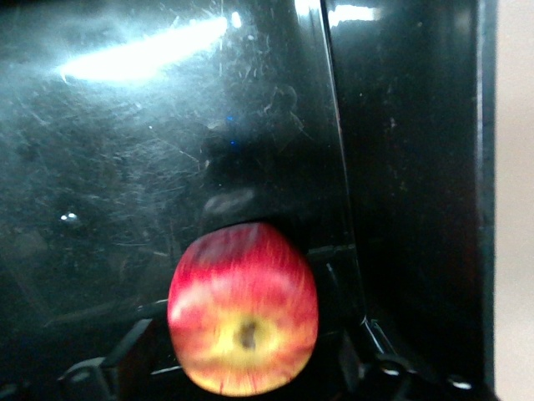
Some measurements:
Q1. Estimate how far from the lens the apple @ column 244, row 315 is.
A1. roughly 124 mm

